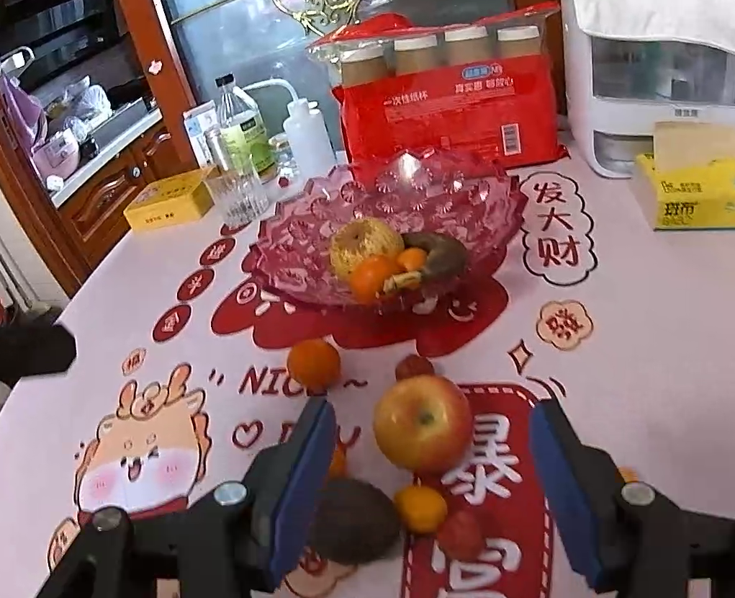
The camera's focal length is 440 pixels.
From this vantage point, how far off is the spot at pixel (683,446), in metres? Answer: 0.236 m
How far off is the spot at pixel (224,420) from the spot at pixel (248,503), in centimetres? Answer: 32.0 cm
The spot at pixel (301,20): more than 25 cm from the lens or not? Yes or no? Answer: Yes
